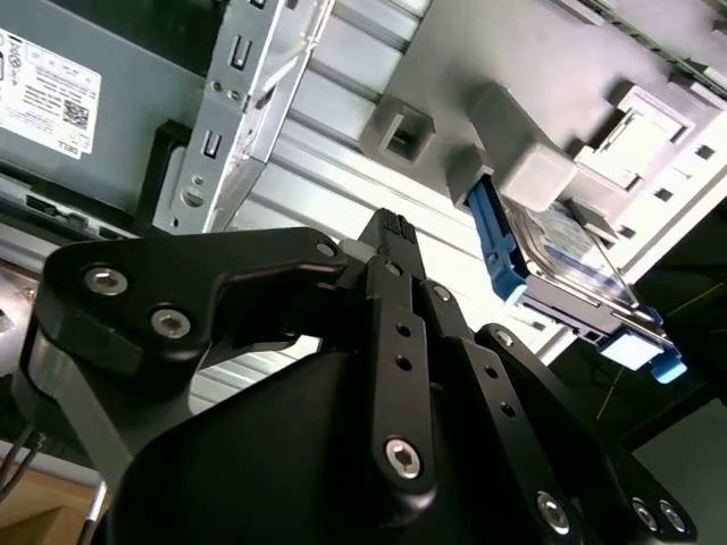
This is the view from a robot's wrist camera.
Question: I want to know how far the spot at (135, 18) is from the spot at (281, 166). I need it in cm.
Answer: Approx. 17.1 cm

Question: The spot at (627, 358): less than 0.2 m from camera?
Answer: No

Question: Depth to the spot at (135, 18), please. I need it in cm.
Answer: Approx. 19.5 cm

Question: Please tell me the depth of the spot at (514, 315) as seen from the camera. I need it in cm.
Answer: Approx. 43.4 cm

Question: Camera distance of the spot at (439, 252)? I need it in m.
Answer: Approx. 0.398 m

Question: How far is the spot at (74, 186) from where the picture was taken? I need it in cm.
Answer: Approx. 20.8 cm

